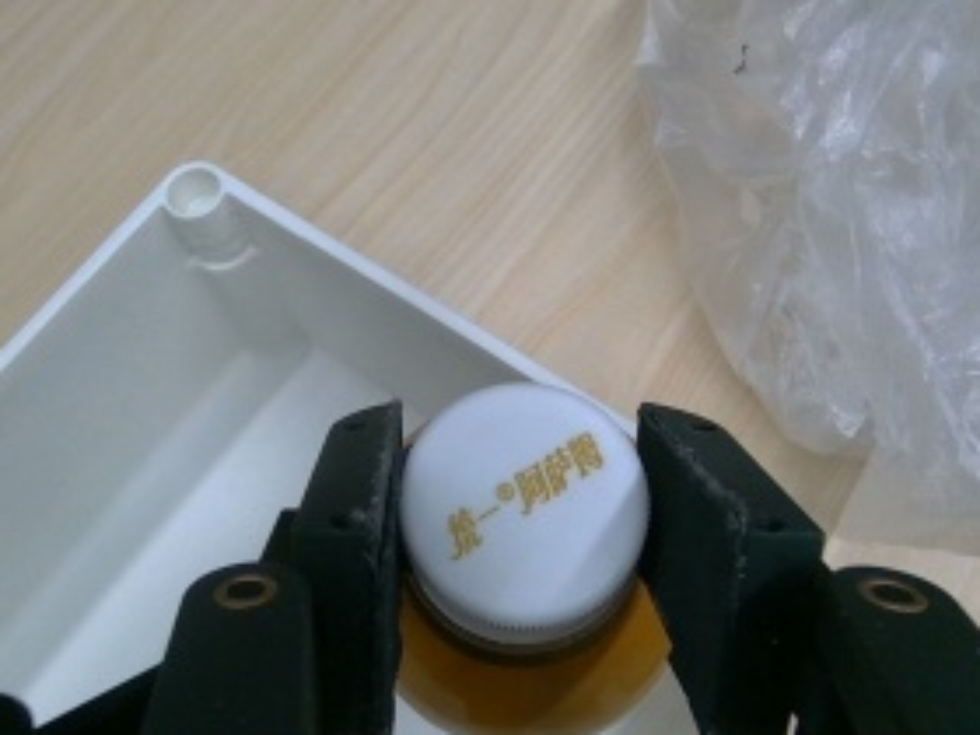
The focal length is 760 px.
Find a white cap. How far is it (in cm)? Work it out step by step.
Pixel: (523, 509)
Edges: (523, 383), (523, 645)
Size in pixels = 645 - 383 = 262 px
Physical size ≈ 3.2 cm
Distance from the camera = focal length * physical size / size in pixels = 760 * 3.2 / 262 = 9.3 cm
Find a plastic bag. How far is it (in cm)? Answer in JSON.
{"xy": [932, 152], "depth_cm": 21.1}
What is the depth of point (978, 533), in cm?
19.5
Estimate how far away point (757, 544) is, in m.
0.072
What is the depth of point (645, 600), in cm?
9.8
